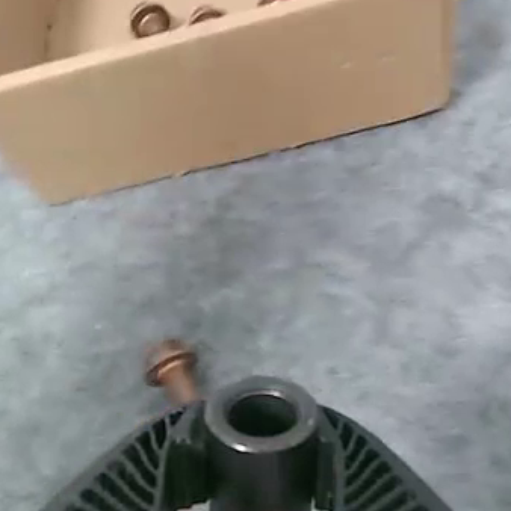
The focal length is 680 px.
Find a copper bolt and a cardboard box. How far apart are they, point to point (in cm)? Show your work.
Copper bolt: pixel (170, 366), depth ≈ 24.6 cm
Cardboard box: pixel (92, 109), depth ≈ 27.0 cm
Difference in the image plane ≈ 10.5 cm
Depth difference = 27.0 - 24.6 = 2.4 cm
Straight-line distance = sqrt(difference in the image plane^2 + depth difference^2) = sqrt(10.5^2 + 2.4^2) = 10.8 cm
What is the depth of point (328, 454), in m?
0.110
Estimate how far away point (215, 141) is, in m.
0.290
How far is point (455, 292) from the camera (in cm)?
25.0
